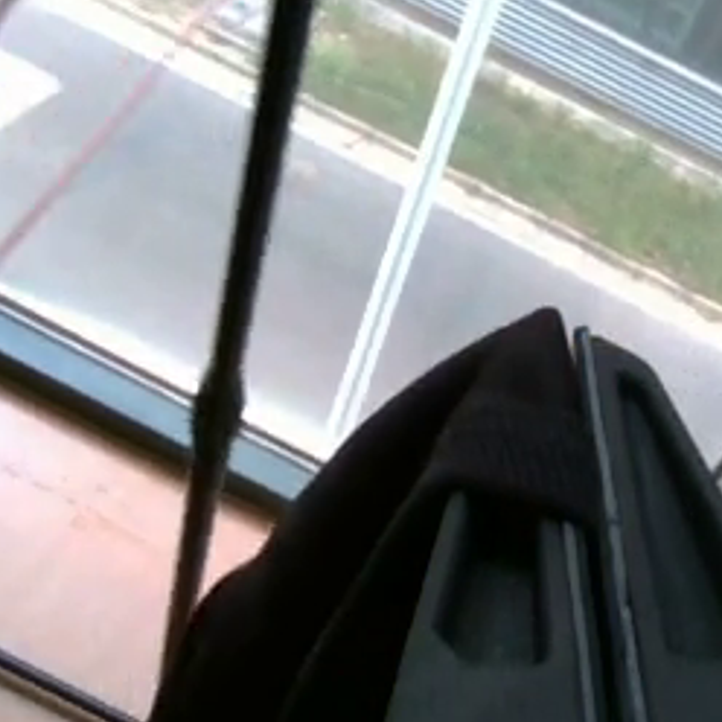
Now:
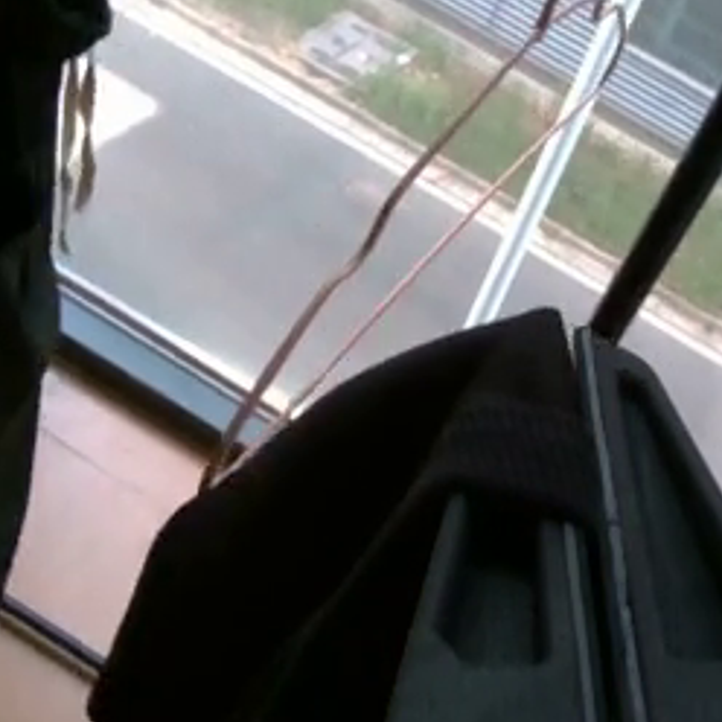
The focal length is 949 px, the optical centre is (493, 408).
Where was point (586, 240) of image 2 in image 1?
[507, 195]
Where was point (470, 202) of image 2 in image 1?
[385, 163]
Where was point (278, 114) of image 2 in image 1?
[185, 86]
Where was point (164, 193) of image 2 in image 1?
[79, 175]
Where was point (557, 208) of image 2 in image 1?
[471, 162]
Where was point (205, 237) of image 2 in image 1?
[125, 217]
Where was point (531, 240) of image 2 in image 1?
[443, 194]
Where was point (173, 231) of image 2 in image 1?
[93, 213]
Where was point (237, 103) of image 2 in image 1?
[142, 76]
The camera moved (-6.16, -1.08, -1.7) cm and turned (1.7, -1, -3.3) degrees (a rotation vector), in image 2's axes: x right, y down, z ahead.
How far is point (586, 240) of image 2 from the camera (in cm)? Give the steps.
In image 1: (507, 195)
Lens distortion: small
Without the rotation = (507, 195) rotated by (-1.7, 1, 3.3) degrees = (535, 226)
Shift in x = 535 - 586 = -51 px
Pixels from centre = 535 - 493 = 42 px
Depth = (focal length × move right - pixels from centre × move ahead) / shift = (949 × (-6.16) - 42 × (-1.7)) / (-51) = (-5845.84 - (-71.4)) / (-51) = -5774.44 / (-51) = 113.2 cm
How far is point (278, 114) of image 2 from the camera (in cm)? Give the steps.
In image 1: (185, 86)
Lens distortion: small
Without the rotation = (185, 86) rotated by (-1.7, 1, 3.3) degrees = (224, 102)
Shift in x = 224 - 278 = -54 px
Pixels from centre = 224 - 493 = -269 px
Depth = (focal length × move right - pixels from centre × move ahead) / shift = (949 × (-6.16) - (-269) × (-1.7)) / (-54) = (-5845.84 - 457.3) / (-54) = -6303.14 / (-54) = 116.7 cm
